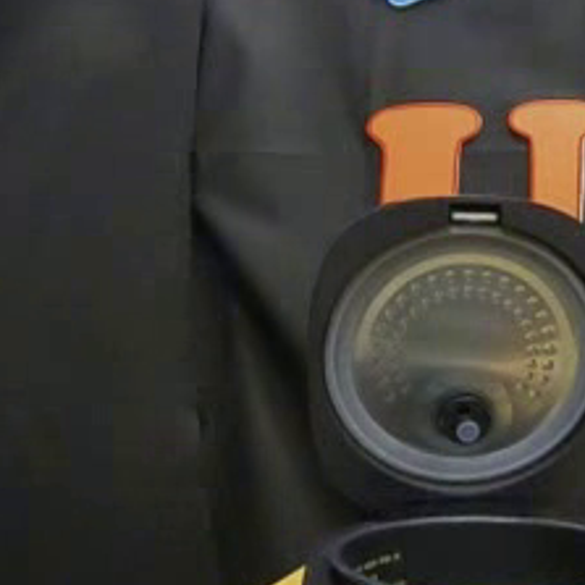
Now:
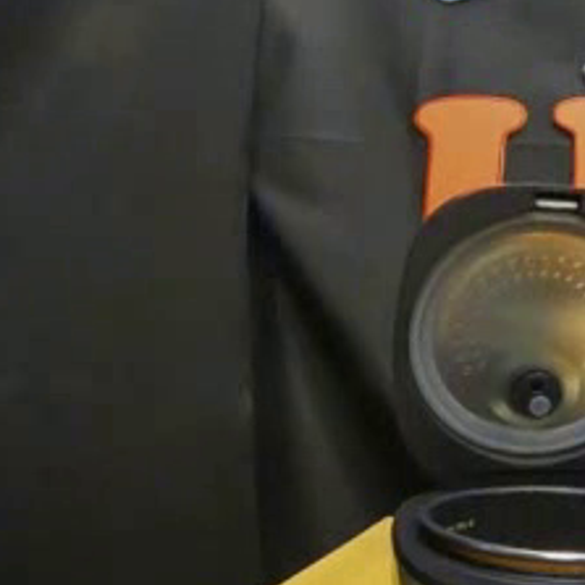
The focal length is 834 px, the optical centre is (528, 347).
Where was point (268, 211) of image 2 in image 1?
[218, 229]
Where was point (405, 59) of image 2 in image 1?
[356, 67]
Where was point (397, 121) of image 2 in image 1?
[349, 132]
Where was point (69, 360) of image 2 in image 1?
[19, 385]
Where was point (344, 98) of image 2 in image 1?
[295, 110]
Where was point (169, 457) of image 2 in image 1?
[126, 480]
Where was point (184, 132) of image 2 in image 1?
[132, 149]
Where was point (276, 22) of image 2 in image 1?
[226, 34]
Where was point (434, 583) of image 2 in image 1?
out of view
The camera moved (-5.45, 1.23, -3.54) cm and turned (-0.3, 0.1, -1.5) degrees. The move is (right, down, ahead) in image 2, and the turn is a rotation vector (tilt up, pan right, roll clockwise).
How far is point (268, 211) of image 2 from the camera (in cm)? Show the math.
In image 1: (218, 229)
Lens distortion: too large to triangulate
Estimated depth ≈ 111.2 cm
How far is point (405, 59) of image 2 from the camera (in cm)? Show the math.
In image 1: (356, 67)
Lens distortion: too large to triangulate
Estimated depth ≈ 113.4 cm
